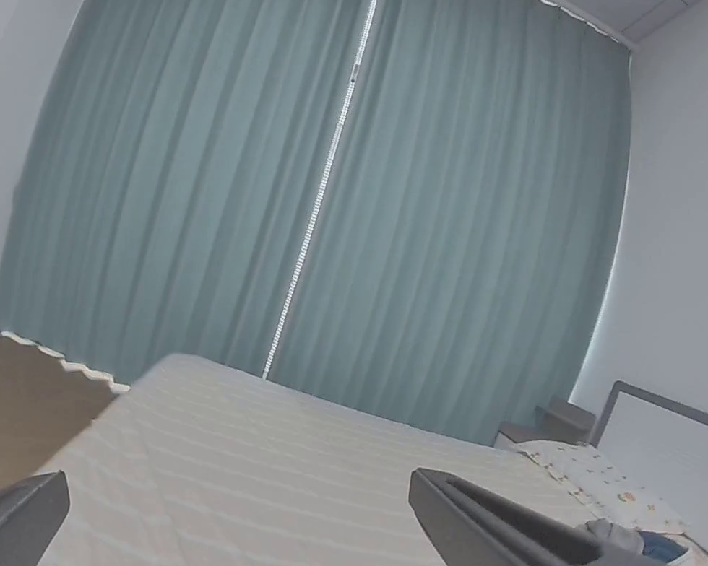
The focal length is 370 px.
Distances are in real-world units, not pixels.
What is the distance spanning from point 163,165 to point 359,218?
3.274 feet

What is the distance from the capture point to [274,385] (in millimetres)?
1429

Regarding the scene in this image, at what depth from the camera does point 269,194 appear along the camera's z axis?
174.2 cm

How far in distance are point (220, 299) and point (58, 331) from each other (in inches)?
37.09

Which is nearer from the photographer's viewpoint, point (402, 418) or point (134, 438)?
point (134, 438)

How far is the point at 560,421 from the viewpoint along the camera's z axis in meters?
1.929

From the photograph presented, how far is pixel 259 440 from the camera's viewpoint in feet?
2.966

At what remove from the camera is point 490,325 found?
77.29 inches

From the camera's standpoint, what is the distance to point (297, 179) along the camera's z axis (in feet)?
5.776

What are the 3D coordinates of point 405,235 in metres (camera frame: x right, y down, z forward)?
(0.252, -0.226, 1.864)

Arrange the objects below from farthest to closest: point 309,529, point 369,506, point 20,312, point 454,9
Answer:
point 454,9 > point 20,312 > point 369,506 > point 309,529

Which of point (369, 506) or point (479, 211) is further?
point (479, 211)

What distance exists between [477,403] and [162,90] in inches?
90.56

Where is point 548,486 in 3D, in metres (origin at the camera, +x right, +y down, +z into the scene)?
(0.779, 0.740, 1.308)

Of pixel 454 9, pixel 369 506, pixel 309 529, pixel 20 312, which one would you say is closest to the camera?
pixel 309 529

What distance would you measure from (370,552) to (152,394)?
2.198 feet

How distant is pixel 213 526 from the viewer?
0.511 meters

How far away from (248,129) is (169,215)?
57.7 centimetres

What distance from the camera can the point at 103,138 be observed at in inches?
62.03

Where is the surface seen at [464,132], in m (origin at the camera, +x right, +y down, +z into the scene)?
(0.588, -0.755, 1.902)

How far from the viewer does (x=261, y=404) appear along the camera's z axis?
1.161 m

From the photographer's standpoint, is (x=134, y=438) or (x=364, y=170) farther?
(x=364, y=170)

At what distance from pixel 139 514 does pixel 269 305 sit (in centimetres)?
133.8
